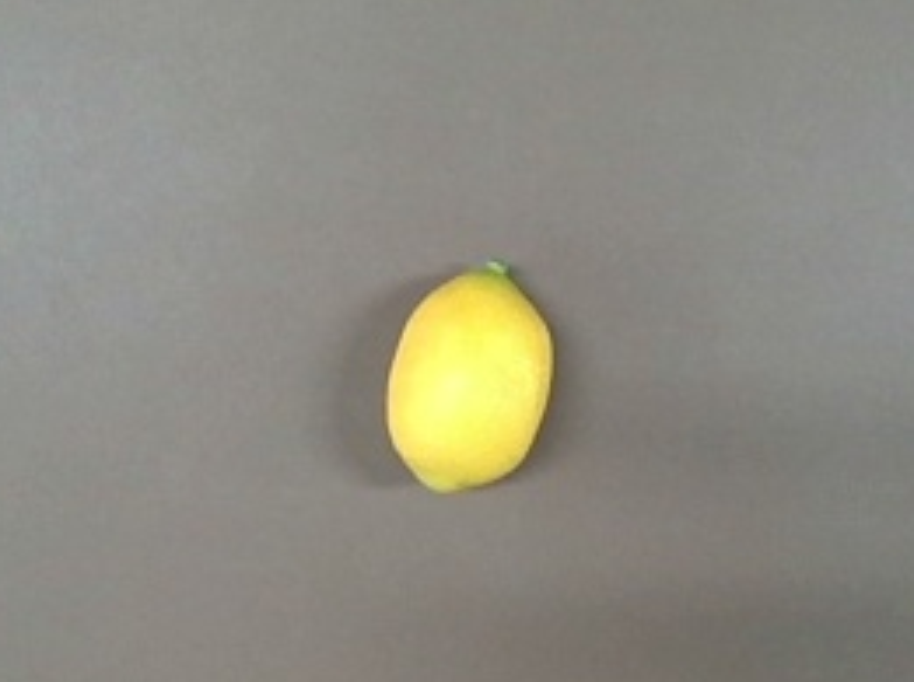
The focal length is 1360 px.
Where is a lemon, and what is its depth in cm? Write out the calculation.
Location: (474, 365)
Opposite edges: (451, 489), (489, 265)
Apparent span = √((489 - 451)² + (489 - 265)²) = 227 px
Physical span ≈ 9.0 cm
Distance from the camera = focal length · physical span / apparent span = 1360 · 9.0 / 227 = 53.9 cm
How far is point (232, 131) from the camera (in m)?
0.558
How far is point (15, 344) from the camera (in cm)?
56.4
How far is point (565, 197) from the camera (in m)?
0.568
